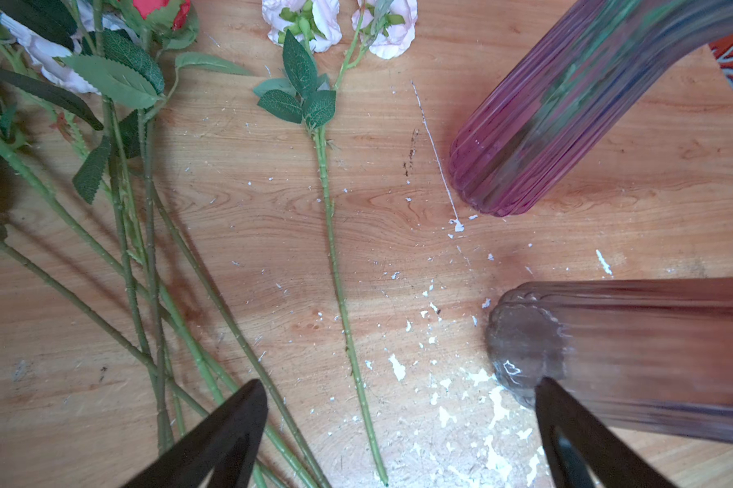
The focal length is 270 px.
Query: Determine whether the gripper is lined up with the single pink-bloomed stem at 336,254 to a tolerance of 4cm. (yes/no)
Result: no
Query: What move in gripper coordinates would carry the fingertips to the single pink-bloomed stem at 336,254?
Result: 5.6cm to the left, 3.9cm down, 15.6cm forward
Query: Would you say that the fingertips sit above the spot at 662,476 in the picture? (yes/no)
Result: yes
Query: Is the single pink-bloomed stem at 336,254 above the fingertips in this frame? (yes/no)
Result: yes
